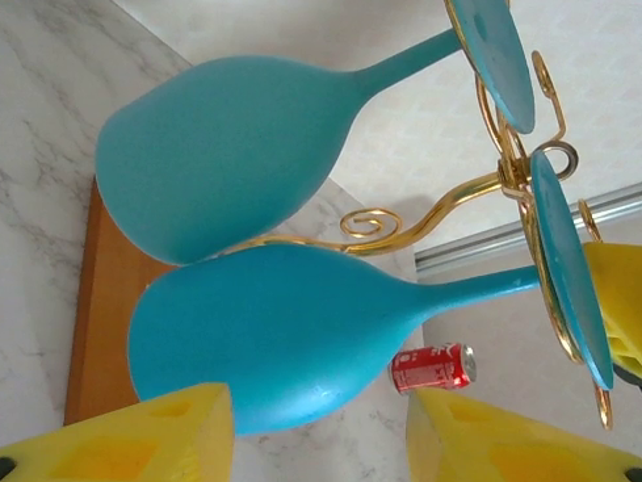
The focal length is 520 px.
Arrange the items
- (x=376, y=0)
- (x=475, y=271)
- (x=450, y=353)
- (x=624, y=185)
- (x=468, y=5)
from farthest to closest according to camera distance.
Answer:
1. (x=475, y=271)
2. (x=624, y=185)
3. (x=450, y=353)
4. (x=376, y=0)
5. (x=468, y=5)

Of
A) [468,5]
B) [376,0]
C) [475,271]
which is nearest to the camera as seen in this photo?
[468,5]

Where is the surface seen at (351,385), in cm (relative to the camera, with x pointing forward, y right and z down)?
(18.3, 1.1, 5.2)

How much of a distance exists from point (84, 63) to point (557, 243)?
0.450 m

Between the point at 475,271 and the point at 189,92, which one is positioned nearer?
the point at 189,92

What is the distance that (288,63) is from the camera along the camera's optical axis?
0.662 feet

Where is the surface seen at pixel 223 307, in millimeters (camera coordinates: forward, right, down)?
(191, -36, 25)

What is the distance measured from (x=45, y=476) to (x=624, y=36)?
0.663 m

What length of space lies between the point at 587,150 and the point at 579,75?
16.5 cm

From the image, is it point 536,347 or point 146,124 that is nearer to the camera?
point 146,124

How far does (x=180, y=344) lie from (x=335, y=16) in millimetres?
440

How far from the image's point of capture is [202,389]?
8.5 cm

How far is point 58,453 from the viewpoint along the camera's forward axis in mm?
64

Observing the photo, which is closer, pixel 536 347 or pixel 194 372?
pixel 194 372

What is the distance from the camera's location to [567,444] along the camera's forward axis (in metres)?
0.068

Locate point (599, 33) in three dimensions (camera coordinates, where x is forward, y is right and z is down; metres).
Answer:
(0.553, 0.298, -0.222)

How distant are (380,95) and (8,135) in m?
0.409

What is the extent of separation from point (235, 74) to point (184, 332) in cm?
10.2

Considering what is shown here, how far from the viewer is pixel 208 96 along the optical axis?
0.198 meters

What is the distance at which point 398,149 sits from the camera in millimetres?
732

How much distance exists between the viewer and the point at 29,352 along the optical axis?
0.347 meters

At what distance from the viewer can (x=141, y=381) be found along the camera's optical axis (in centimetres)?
20.1

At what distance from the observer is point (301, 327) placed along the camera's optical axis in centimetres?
17.9
